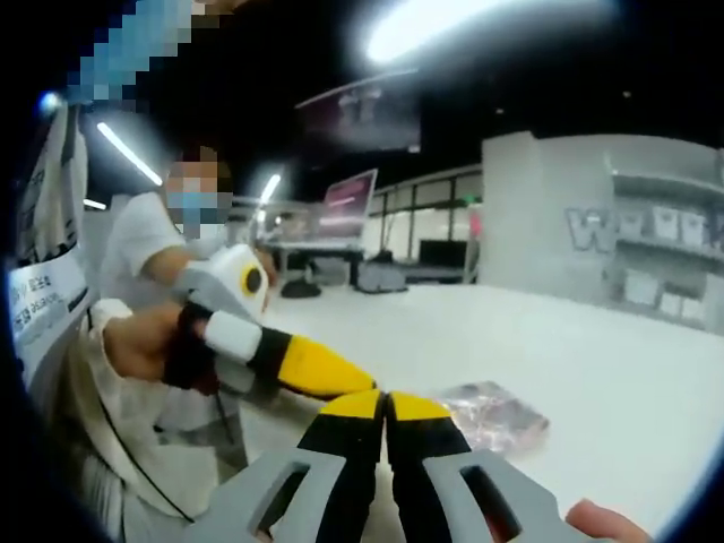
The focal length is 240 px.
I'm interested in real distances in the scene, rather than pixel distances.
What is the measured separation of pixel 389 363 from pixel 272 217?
5355 mm

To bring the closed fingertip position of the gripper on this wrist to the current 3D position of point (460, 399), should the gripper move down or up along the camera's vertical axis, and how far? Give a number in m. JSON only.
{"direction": "down", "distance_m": 0.049}

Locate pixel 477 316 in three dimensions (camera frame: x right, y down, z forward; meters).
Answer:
(0.227, 0.082, 0.505)

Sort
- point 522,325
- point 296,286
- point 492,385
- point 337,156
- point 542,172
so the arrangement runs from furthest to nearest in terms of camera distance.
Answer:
point 542,172
point 337,156
point 296,286
point 522,325
point 492,385

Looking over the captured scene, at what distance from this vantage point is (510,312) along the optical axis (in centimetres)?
56.4

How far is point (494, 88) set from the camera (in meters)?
2.052

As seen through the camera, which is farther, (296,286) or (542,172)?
(542,172)

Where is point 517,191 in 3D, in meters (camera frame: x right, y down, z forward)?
(2.167, -1.365, 3.083)

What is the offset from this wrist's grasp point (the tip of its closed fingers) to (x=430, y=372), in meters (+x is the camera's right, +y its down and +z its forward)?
(0.045, 0.043, 0.109)

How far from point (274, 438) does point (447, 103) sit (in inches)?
150.58

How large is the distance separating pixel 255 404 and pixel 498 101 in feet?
12.274

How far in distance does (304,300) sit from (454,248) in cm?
375.8

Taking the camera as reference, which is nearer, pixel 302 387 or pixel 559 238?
pixel 302 387

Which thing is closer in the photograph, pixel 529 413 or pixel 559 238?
pixel 529 413

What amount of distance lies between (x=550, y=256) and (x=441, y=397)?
11.587 ft

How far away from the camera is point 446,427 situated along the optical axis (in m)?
0.073

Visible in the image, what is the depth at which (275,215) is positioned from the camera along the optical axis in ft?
15.938

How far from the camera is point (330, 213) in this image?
921 millimetres

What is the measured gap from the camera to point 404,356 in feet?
0.897

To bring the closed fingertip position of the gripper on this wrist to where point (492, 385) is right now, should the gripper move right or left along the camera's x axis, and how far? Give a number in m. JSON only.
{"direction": "right", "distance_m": 0.099}

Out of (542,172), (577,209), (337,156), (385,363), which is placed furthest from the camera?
(542,172)

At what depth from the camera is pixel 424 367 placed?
250mm

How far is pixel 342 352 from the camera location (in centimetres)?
26.9

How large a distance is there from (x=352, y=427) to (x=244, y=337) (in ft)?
0.262

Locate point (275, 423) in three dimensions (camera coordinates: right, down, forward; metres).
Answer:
(-0.068, 0.096, 0.129)

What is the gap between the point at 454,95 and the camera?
2.449m

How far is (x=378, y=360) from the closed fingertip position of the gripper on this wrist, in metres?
0.137
